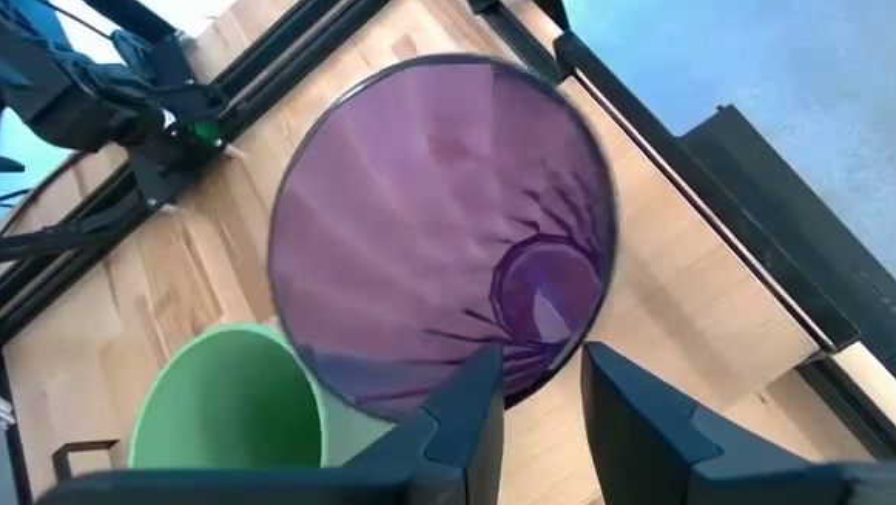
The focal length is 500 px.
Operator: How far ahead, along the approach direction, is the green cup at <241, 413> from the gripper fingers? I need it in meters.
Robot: Estimated 0.081 meters.
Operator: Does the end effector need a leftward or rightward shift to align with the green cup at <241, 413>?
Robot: Pretty sure it's left.
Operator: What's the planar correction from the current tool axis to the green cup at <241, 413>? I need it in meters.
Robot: Shift 0.121 meters to the left and 0.072 meters down.
